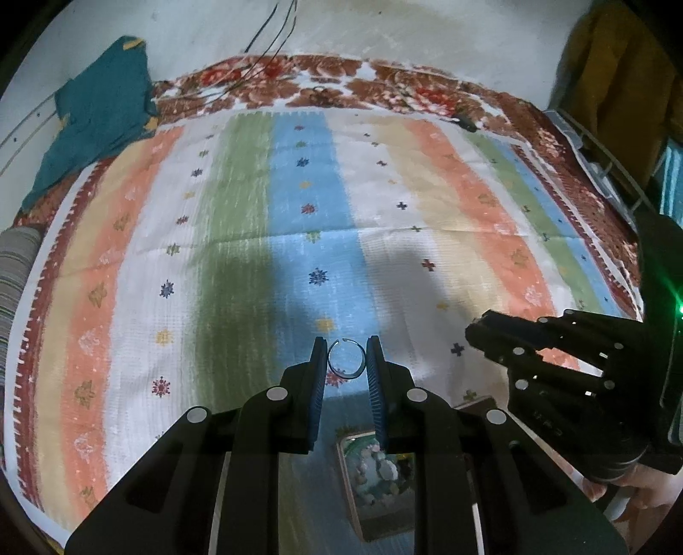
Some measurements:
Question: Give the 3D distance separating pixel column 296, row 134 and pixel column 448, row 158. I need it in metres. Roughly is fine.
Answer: approx 0.33 metres

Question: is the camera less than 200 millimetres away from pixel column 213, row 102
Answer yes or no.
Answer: no

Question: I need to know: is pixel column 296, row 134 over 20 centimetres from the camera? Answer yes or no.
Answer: yes

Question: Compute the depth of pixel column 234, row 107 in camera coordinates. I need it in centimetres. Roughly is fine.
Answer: Approximately 51 centimetres.

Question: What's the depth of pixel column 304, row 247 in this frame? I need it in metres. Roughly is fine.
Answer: It's roughly 0.32 metres from the lens.

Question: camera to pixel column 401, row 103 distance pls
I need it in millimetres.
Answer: Somewhere near 614 millimetres.

